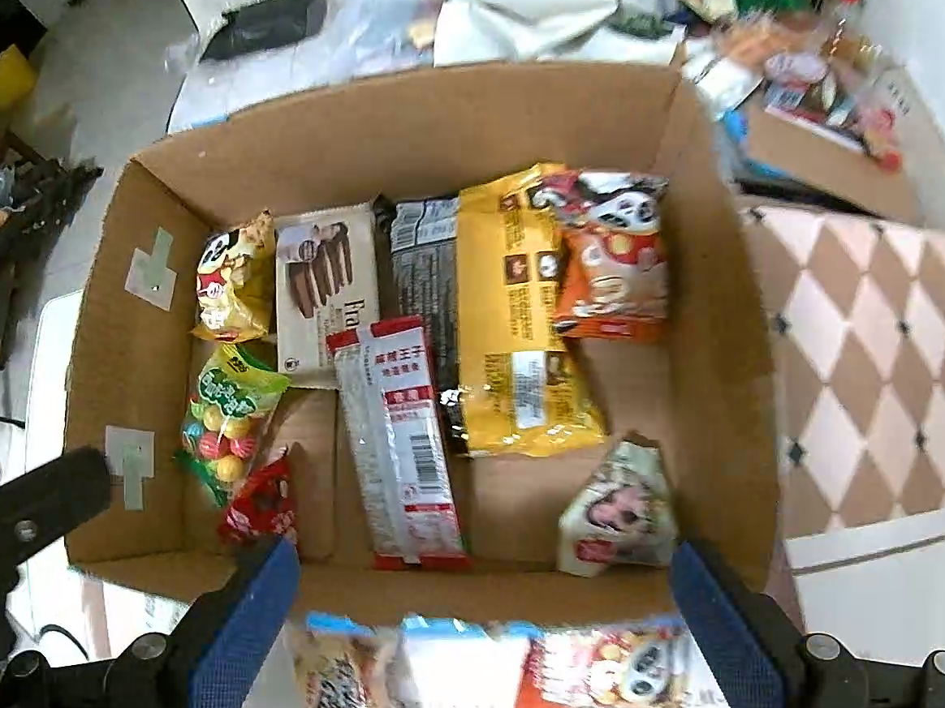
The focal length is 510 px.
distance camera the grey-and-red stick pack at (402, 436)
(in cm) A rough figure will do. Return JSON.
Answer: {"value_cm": 24}
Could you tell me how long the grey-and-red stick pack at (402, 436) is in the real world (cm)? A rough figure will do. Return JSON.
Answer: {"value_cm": 13}
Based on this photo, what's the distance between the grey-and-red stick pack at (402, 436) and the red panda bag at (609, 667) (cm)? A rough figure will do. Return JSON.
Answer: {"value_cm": 16}
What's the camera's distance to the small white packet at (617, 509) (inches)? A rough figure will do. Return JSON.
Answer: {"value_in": 9}
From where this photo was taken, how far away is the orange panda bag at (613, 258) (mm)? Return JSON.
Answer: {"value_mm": 230}
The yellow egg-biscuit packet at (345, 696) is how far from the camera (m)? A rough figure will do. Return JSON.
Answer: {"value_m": 0.23}
